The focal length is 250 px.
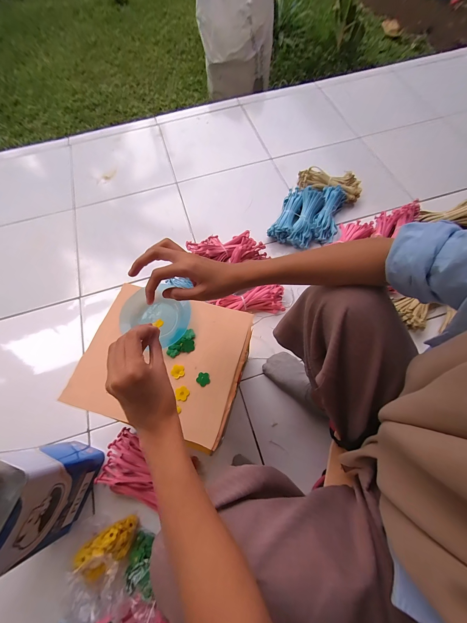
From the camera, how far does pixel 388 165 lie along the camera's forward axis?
3.691 ft

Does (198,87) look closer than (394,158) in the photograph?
No

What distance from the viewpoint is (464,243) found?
0.24 metres

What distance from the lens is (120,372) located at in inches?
10.03

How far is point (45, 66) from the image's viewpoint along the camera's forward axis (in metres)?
1.67

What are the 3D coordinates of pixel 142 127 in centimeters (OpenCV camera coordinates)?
(-37.7, -76.6, 103.6)

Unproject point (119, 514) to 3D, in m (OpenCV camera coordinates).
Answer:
(-0.257, 0.456, 0.560)

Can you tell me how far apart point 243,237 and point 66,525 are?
777 millimetres

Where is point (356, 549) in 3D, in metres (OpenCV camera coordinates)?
(0.150, 0.290, 0.304)

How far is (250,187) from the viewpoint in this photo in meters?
0.95

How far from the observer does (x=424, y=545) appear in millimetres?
162

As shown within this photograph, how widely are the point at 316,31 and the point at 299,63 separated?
1.964 feet

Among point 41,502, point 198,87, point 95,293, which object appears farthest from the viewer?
point 198,87

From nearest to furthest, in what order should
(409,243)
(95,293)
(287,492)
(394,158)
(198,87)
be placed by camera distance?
(409,243), (287,492), (95,293), (394,158), (198,87)

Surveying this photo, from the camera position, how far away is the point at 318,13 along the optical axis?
1.69 m

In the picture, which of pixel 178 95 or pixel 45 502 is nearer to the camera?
pixel 45 502

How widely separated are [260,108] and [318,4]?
4.314 ft

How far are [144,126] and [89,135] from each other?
9.57 inches

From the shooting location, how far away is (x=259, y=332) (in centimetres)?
70.7

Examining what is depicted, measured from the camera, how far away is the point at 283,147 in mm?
1363

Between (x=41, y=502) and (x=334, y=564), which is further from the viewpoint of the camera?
(x=41, y=502)

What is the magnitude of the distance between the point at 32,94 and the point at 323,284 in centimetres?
227.4

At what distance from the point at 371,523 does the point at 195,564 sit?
0.25m
